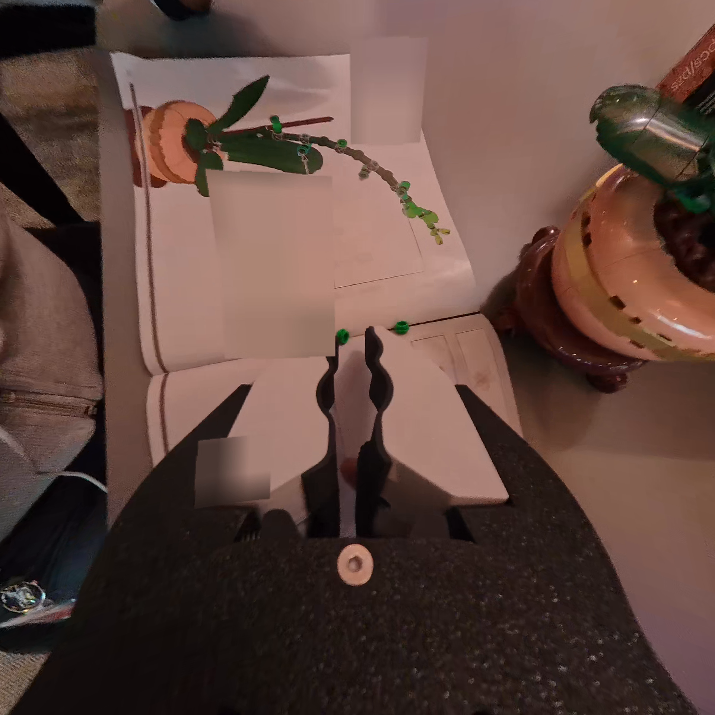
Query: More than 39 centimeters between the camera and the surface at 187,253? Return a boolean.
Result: False
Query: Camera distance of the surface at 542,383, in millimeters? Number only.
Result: 162
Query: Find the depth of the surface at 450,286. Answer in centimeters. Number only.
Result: 16.9
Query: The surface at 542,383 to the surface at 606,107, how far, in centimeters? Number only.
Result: 11.7
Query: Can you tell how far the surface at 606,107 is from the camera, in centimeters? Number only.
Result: 9.4
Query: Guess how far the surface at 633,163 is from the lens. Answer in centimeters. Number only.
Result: 9.1
